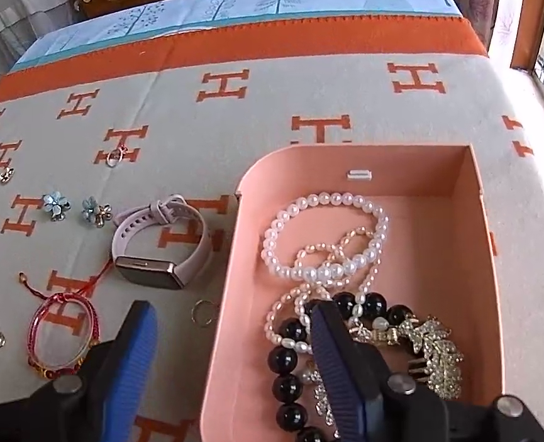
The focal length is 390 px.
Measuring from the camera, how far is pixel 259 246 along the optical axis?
231 mm

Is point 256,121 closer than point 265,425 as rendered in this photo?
No

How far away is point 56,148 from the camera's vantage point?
1.101ft

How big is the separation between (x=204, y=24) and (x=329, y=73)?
196 mm

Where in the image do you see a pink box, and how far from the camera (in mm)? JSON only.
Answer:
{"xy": [476, 216], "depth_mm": 182}

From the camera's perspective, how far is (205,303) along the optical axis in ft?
0.734

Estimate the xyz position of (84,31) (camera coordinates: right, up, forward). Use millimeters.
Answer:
(-289, 300, 500)

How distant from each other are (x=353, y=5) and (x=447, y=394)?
40.5cm

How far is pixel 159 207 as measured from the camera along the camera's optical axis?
0.248m

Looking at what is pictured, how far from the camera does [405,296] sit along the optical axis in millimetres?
203

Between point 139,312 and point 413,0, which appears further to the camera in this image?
point 413,0

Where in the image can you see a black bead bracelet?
(290, 386)

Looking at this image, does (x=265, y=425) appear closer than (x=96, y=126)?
Yes

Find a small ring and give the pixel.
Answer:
(204, 311)

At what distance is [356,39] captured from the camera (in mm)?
348

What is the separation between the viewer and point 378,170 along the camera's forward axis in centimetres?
22.0

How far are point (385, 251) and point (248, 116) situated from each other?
0.528 ft

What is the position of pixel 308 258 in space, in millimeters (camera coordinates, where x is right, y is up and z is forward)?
(21, -22, 224)

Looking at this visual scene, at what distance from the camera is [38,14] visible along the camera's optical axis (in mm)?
1053

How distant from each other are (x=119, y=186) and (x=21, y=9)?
1288 mm
